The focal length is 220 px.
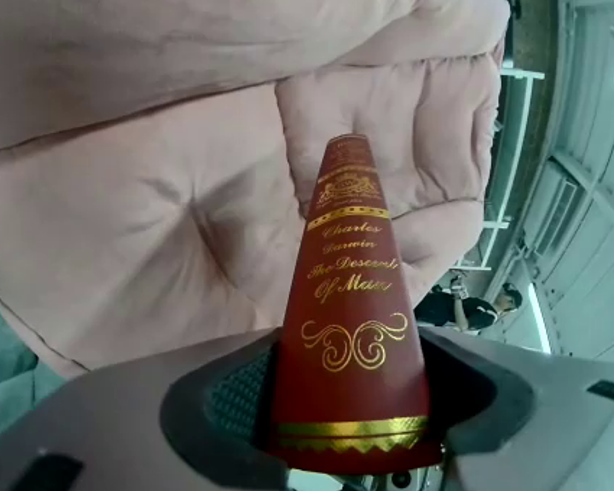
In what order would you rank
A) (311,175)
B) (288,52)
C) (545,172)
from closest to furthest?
(288,52) → (311,175) → (545,172)

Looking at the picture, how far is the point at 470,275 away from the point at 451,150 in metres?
3.963

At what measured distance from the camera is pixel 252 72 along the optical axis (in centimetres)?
14.9

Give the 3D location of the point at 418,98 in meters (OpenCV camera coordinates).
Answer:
(0.209, -0.290, 0.338)

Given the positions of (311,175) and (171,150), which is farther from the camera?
(311,175)

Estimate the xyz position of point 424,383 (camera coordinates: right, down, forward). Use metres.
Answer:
(0.039, 0.050, 0.064)

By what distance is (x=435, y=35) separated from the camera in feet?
0.689

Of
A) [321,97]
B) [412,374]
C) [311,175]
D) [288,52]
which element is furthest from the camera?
[311,175]

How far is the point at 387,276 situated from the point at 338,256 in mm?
23

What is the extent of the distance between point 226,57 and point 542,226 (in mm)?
3623

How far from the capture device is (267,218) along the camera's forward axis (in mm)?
351

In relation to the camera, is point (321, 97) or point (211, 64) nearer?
point (211, 64)

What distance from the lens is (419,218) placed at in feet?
1.575

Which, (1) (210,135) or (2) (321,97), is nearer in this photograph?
(1) (210,135)

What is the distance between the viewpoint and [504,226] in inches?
84.93

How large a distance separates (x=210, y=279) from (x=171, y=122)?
18.0 cm

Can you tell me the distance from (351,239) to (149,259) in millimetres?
177

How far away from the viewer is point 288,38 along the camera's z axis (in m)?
0.119

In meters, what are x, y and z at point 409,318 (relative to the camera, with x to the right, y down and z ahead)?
(0.039, 0.029, 0.078)

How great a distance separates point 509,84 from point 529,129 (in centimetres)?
69.7

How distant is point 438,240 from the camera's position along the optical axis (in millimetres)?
466

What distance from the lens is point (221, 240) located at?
0.964 ft

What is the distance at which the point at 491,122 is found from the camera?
33.5 cm
